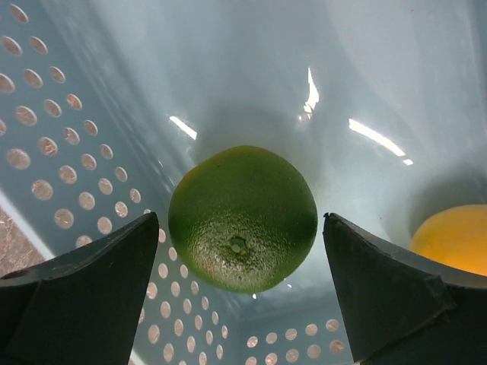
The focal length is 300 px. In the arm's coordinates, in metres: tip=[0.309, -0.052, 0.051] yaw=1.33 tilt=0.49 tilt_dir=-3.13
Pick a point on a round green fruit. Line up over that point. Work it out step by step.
Round green fruit: pixel (242, 219)
Where the gripper would land: (239, 217)
Offset right in the picture ~ 0.003 m
Offset up in the picture ~ 0.008 m
Picture right, in the arm's axes = (cos(yaw), sin(yaw)) = (cos(1.33), sin(1.33)) = (0.238, 0.971)
Picture up, in the arm's axes = (-sin(yaw), cos(yaw)) = (-0.971, 0.238)
Move = offset right * picture right + offset up * picture up = 0.003 * (0.238, 0.971) + 0.008 * (-0.971, 0.238) = (-0.007, 0.005) m
New position = tip + move = (0.309, -0.052) + (-0.007, 0.005) = (0.302, -0.047) m
Distance to move = sqrt((-0.007)**2 + 0.005**2) = 0.009 m
Lined up already (within 0.02 m)? 0.009 < 0.02, so yes
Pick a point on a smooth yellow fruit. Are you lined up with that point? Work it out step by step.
Smooth yellow fruit: pixel (456, 239)
Where the gripper would land: (239, 217)
Offset right in the picture ~ 0.102 m
Offset up in the picture ~ -0.004 m
Picture right, in the arm's axes = (cos(yaw), sin(yaw)) = (cos(1.33), sin(1.33)) = (0.238, 0.971)
Picture up, in the arm's axes = (-sin(yaw), cos(yaw)) = (-0.971, 0.238)
Move = offset right * picture right + offset up * picture up = 0.102 * (0.238, 0.971) + (-0.004) * (-0.971, 0.238) = (0.028, 0.098) m
New position = tip + move = (0.309, -0.052) + (0.028, 0.098) = (0.337, 0.046) m
Distance to move = sqrt(0.028**2 + 0.098**2) = 0.102 m
Lined up (within 0.02 m)? 0.102 >= 0.02, so no
